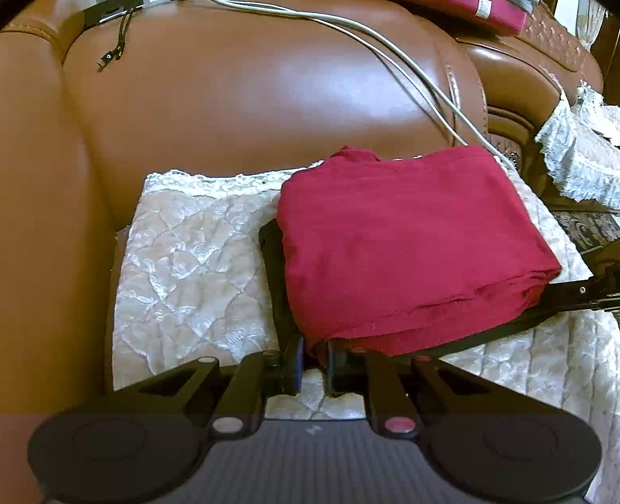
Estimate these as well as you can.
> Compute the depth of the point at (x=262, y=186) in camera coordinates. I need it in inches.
about 11.0 inches
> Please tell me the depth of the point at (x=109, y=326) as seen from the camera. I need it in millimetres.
about 209 millimetres
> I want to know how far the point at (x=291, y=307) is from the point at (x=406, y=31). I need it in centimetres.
about 37.9 centimetres
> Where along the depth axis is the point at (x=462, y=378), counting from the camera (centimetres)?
about 7.2 centimetres
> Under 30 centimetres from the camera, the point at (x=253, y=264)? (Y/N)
Y
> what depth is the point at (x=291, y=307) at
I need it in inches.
about 6.4 inches
